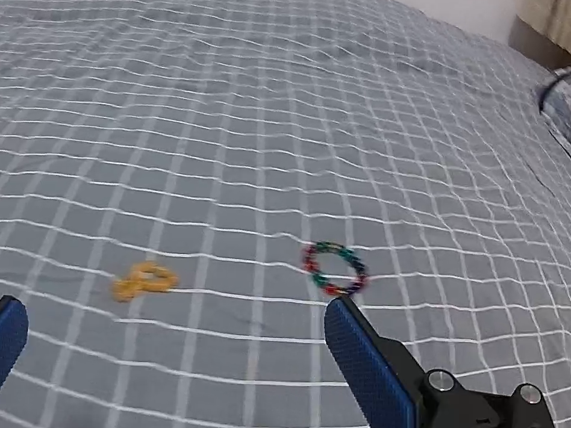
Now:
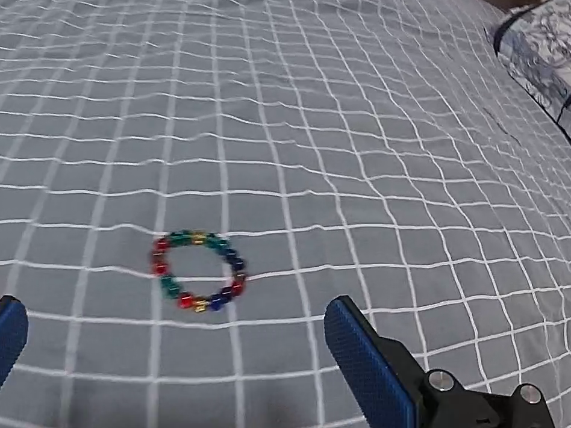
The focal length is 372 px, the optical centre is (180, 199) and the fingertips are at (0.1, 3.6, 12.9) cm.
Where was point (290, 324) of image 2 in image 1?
[396, 309]
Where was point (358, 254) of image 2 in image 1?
[437, 267]
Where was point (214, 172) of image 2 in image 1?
[338, 201]
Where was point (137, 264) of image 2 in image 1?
[296, 263]
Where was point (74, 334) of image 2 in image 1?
[258, 309]
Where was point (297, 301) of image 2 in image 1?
[400, 295]
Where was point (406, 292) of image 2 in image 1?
[467, 297]
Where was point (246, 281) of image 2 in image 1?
[367, 280]
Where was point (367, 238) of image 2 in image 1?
[443, 257]
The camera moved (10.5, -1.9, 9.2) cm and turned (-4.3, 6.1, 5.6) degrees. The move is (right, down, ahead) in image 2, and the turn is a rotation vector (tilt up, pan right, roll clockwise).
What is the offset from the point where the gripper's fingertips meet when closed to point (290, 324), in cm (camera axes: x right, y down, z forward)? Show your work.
Same point in image 1: (396, 309)
Lens distortion: too large to triangulate
Estimated depth ≈ 22.3 cm
Right of the camera ≈ 7.1 cm
Down from the camera ≈ 8.1 cm
Offset = (right, down, depth) - fingertips = (7.1, 8.1, 22.3) - (0.1, 3.6, 12.9) = (7.0, 4.5, 9.4) cm
If I closed now, would that point be between the fingertips? no
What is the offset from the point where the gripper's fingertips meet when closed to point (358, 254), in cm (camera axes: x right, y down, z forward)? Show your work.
Same point in image 1: (437, 267)
Lens distortion: too large to triangulate
Estimated depth ≈ 25.8 cm
Right of the camera ≈ 13.6 cm
Down from the camera ≈ 4.2 cm
Offset = (right, down, depth) - fingertips = (13.6, 4.2, 25.8) - (0.1, 3.6, 12.9) = (13.5, 0.6, 12.9) cm
If I closed now, would that point be between the fingertips? no
